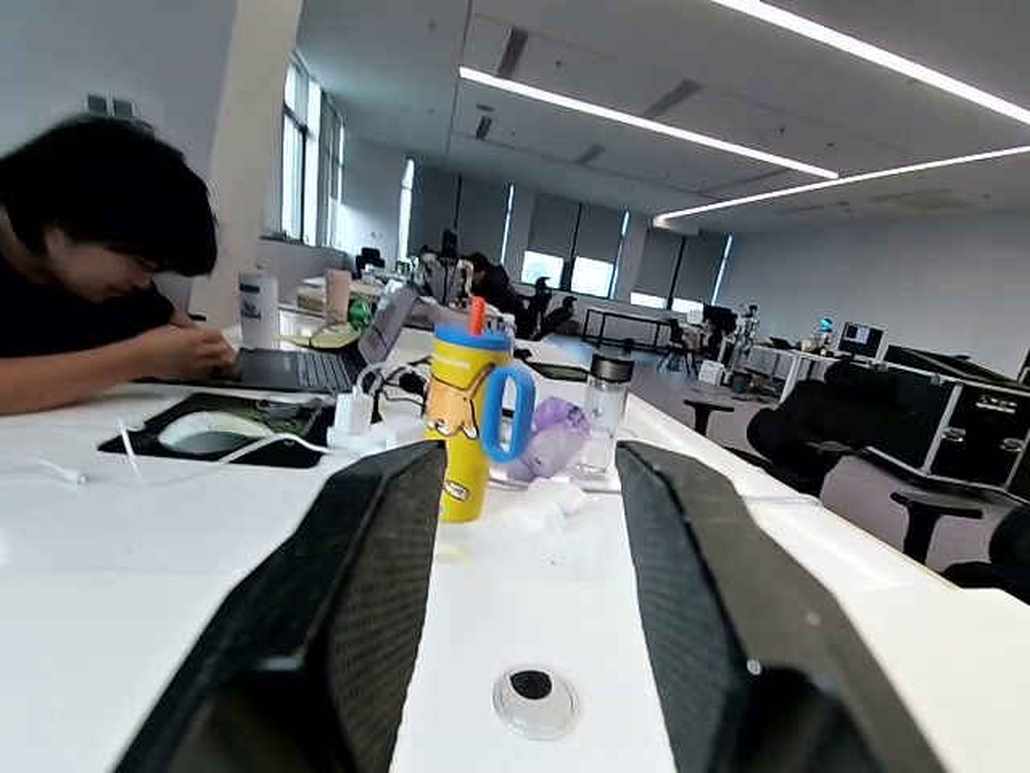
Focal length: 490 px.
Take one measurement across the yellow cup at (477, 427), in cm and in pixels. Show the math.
Physical span ≈ 21.2 cm
Opposite edges: (466, 520), (489, 331)
Apparent span = sqrt((489 - 466)^2 + (520 - 331)^2) = 190 px
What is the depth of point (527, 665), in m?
0.35
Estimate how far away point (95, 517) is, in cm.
43.2
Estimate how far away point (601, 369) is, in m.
0.71
